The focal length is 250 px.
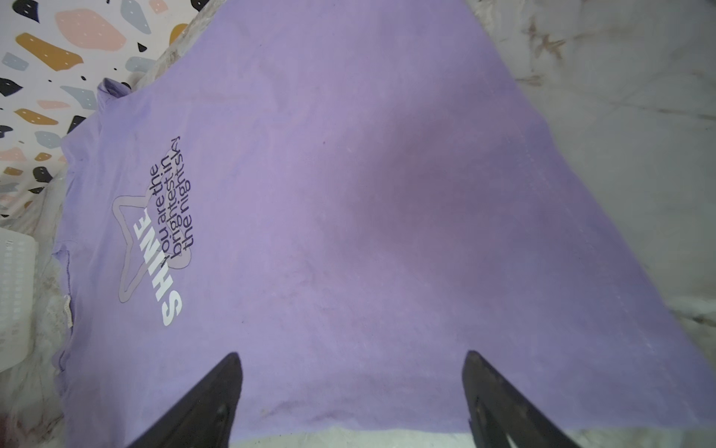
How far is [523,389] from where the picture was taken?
13.5cm

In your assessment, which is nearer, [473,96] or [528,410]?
[528,410]

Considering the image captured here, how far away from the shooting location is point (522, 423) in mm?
63

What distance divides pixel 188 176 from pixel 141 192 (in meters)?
0.095

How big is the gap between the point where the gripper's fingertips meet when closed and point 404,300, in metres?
0.080

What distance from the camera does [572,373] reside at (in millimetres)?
127

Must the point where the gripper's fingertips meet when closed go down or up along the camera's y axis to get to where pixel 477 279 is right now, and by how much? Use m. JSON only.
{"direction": "up", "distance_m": 0.018}

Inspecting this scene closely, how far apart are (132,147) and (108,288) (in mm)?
178

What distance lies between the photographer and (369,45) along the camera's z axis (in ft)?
0.675

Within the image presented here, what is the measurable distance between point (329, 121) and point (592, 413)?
0.233 meters

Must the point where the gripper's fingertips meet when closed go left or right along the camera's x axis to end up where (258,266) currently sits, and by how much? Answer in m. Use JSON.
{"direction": "left", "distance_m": 0.081}

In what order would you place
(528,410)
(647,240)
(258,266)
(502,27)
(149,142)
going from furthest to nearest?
1. (149,142)
2. (258,266)
3. (502,27)
4. (647,240)
5. (528,410)

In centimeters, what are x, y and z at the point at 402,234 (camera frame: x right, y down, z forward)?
(3.4, 0.8, 17.3)

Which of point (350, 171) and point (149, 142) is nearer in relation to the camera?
point (350, 171)

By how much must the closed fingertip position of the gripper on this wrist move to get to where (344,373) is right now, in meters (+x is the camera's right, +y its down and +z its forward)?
(-0.005, 0.050, 0.082)

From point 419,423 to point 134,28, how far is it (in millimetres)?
522

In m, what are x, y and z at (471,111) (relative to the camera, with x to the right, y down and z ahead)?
(0.079, -0.068, 0.165)

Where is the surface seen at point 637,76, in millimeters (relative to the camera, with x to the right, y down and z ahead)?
(151, -72, 133)

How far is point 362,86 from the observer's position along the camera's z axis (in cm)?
20.3

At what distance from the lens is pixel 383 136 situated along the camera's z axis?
7.45 inches

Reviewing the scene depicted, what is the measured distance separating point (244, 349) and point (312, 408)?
2.97 inches

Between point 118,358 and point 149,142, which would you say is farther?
point 149,142

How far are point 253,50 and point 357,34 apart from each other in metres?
0.124

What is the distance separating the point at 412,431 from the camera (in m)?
0.154

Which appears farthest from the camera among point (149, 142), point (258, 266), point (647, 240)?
point (149, 142)

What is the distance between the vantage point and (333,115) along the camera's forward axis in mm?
211

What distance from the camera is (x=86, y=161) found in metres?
0.406
